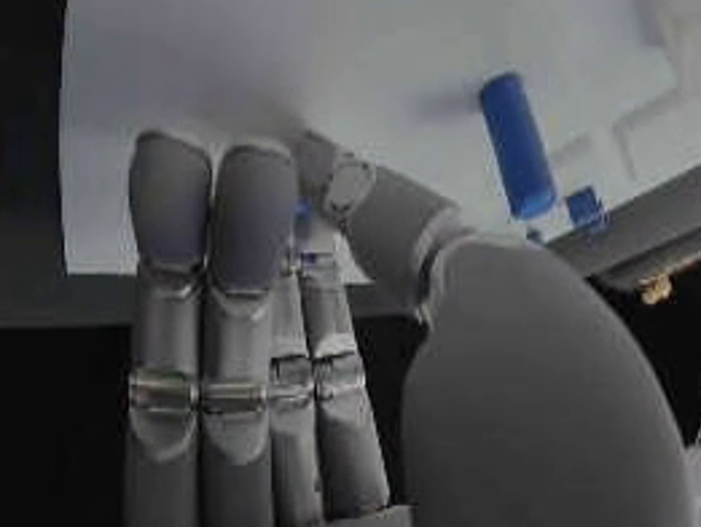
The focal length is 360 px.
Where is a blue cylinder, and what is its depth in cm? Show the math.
Location: (517, 141)
Endpoints: (499, 77), (536, 215)
Apparent span = √((536 - 499)² + (215 - 77)²) = 143 px
Physical span ≈ 4.1 cm
Distance from the camera = focal length · physical span / apparent span = 360 · 4.1 / 143 = 10.3 cm
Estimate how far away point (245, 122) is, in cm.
11.0
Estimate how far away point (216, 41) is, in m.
0.079
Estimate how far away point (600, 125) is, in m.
0.170
